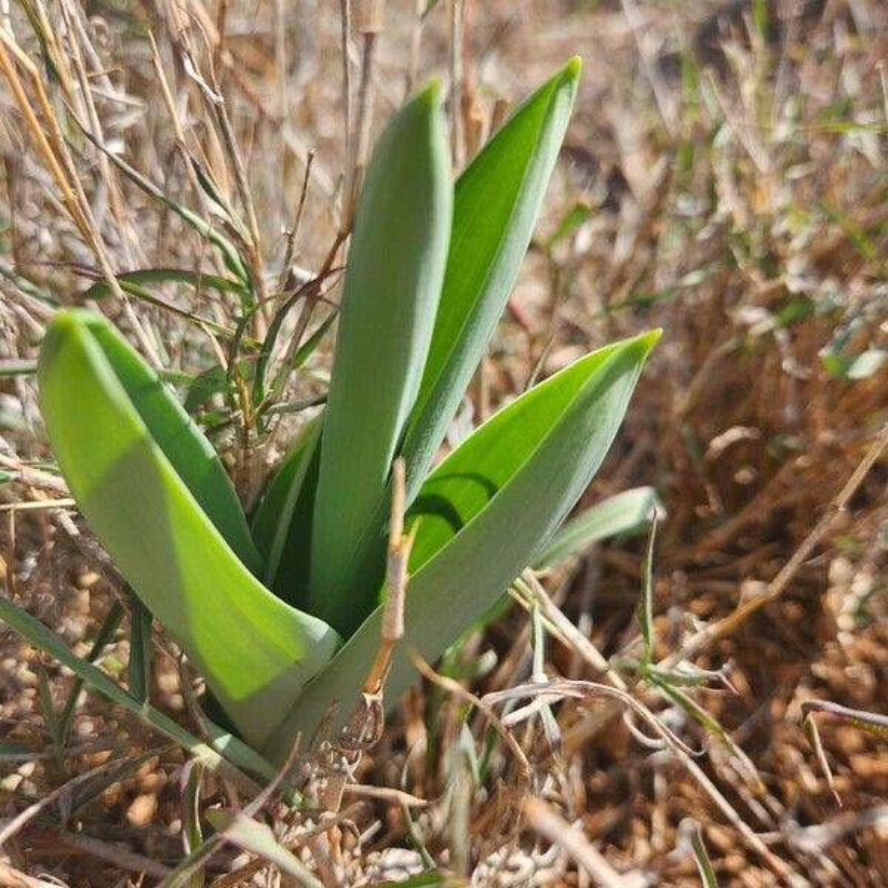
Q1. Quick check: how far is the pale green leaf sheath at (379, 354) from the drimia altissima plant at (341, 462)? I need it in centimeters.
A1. Somewhere around 4.0 cm.

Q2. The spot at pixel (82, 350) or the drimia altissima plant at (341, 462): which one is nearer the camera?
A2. The spot at pixel (82, 350), I think.

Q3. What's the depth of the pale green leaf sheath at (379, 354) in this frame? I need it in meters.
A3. It's about 0.403 m away.

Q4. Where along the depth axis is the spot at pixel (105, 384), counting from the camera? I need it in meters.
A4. The depth is 0.362 m.

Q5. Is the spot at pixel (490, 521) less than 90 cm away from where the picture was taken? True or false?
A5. true

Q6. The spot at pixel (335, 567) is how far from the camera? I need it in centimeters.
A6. Around 45.9 cm.

